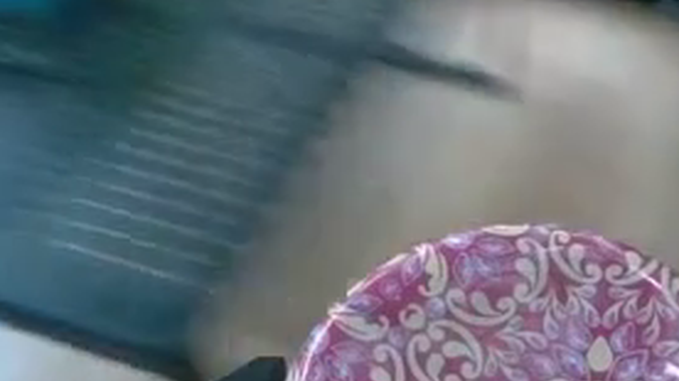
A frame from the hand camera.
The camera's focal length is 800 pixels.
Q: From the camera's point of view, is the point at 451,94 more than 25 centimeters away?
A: yep
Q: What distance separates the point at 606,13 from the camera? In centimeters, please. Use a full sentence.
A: The point at 606,13 sits 49.1 centimeters from the camera.
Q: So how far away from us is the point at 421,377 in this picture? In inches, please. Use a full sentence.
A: The z-distance from the camera to the point at 421,377 is 3.4 inches.
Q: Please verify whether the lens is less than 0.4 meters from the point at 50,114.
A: yep
